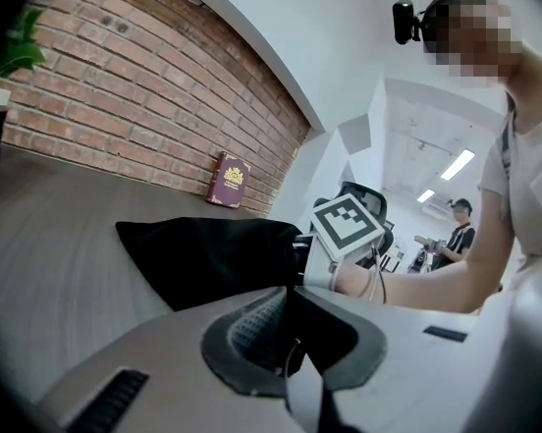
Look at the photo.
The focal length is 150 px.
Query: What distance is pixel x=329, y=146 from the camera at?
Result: 86.7 cm
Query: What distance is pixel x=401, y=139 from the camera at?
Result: 205.9 cm
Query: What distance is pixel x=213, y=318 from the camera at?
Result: 6.6 cm
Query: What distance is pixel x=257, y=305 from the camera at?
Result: 8.1 cm
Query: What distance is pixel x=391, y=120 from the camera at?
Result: 181.4 cm
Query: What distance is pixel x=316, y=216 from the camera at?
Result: 15.7 cm
